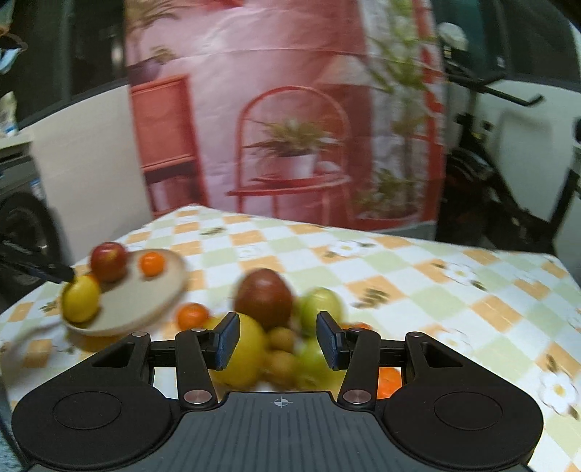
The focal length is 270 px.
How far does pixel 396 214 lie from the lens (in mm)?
1115

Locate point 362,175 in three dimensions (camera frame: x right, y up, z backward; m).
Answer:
(0.333, 0.308, -1.003)

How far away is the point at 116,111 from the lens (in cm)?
92.2

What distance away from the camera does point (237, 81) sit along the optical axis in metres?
0.75

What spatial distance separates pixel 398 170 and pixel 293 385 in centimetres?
106.0

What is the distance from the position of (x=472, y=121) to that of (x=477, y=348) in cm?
118.9

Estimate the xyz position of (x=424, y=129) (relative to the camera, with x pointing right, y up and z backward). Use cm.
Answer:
(63.0, 53.4, -95.7)

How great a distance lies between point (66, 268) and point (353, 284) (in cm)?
35.7

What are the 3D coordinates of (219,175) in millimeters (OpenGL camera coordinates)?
(-200, 265, -884)

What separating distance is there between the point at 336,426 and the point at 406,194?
120.4 cm

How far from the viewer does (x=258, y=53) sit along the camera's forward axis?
0.72m

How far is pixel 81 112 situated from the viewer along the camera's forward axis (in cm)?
86.8

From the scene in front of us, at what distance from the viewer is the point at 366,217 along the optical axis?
1090 mm

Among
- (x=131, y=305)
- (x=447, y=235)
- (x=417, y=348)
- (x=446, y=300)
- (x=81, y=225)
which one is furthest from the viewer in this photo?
(x=447, y=235)

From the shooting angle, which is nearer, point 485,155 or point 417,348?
point 417,348

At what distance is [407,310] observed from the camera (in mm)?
272

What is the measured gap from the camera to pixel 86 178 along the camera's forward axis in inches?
39.63

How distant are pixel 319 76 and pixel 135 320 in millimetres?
925

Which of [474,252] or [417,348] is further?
[474,252]

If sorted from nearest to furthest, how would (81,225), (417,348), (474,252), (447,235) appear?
(417,348) → (474,252) → (81,225) → (447,235)

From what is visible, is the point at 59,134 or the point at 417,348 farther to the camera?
the point at 59,134

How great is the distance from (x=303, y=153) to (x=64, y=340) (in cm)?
88.8

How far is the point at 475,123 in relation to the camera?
0.88 m
